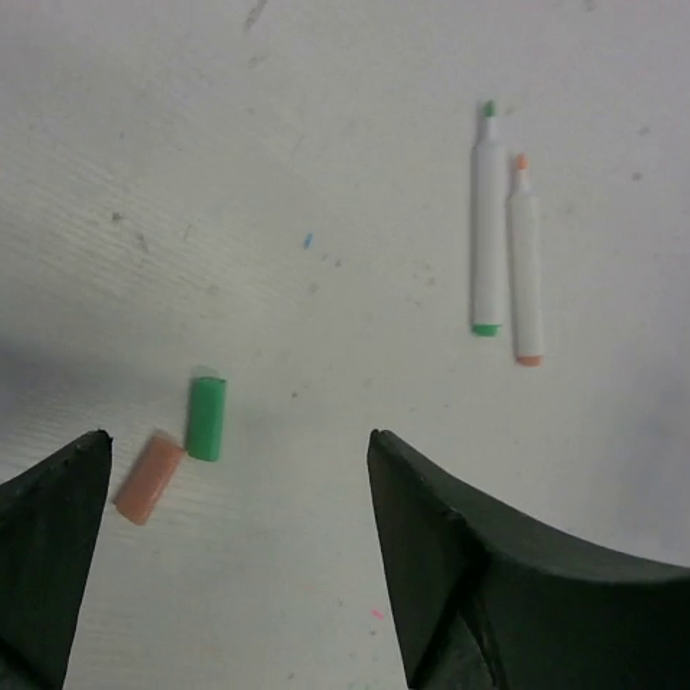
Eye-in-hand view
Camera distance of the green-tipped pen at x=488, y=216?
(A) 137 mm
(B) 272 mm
B
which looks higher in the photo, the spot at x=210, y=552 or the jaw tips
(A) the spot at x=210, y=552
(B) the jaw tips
B
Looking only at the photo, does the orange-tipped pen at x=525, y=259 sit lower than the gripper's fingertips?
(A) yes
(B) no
B
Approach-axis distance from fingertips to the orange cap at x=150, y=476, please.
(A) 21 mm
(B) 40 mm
A
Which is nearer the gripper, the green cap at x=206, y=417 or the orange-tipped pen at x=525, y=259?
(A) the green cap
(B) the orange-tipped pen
A
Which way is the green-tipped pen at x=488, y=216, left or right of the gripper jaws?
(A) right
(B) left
A
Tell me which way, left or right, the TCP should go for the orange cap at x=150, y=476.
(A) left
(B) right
A
